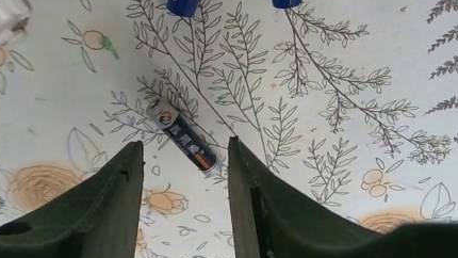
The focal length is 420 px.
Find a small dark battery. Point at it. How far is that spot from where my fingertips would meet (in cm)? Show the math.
Where the fingertips would meet: pixel (185, 149), depth ≈ 14.9 cm
Small dark battery: pixel (184, 136), depth ≈ 17.1 cm
Ahead = object depth − fingertip depth = 17.1 − 14.9 = 2.2 cm
Right of the fingertips ≈ 0.0 cm
Down from the fingertips ≈ -0.2 cm
Total distance = √(ahead² + right² + down²) = √(2.2² + 0.0² + (-0.2)²) = 2.2 cm
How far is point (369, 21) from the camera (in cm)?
15.2
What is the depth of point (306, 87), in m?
0.17
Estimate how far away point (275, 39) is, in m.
0.16
